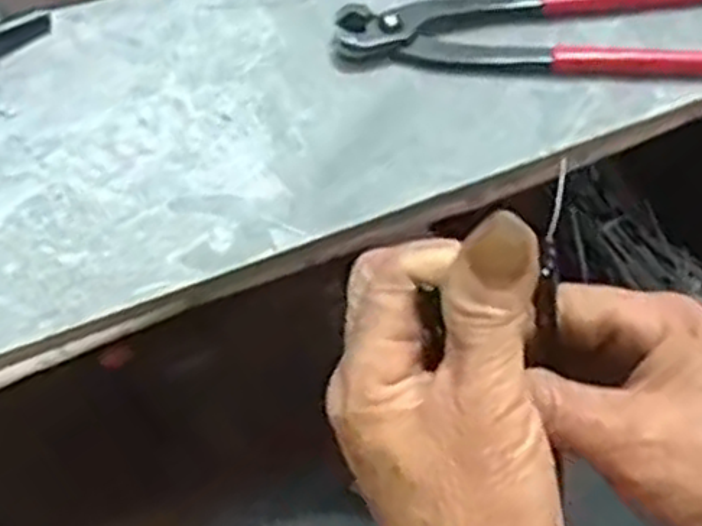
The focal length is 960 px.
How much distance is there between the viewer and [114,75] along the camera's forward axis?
45.7 cm

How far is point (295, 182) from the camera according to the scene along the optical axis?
42.3cm

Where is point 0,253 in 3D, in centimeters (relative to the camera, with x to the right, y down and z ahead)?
(-14.2, -0.4, 41.1)

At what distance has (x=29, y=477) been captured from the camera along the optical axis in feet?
3.391

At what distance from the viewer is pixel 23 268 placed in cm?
40.8

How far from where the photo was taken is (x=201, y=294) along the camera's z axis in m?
0.408

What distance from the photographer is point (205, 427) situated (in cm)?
105.5

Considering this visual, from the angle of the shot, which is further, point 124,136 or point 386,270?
point 124,136

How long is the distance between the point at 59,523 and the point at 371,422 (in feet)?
2.804

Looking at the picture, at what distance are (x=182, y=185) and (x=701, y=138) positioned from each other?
1.013 metres

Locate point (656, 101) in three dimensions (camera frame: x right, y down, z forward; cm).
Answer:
(14.4, -7.6, 43.8)

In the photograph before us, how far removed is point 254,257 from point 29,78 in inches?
5.67

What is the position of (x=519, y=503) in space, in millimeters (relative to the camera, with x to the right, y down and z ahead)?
(46, 65, 254)

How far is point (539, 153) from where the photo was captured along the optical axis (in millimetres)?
432

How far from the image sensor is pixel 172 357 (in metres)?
1.049

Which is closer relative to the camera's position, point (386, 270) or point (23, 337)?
point (386, 270)

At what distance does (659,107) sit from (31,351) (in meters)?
0.295

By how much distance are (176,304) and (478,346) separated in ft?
0.593

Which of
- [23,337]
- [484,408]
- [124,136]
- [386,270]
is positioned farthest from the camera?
[124,136]

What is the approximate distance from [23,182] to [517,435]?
265mm

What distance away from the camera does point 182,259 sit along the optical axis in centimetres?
40.9

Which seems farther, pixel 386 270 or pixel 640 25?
pixel 640 25

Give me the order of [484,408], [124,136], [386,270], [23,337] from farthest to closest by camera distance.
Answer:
[124,136]
[23,337]
[386,270]
[484,408]
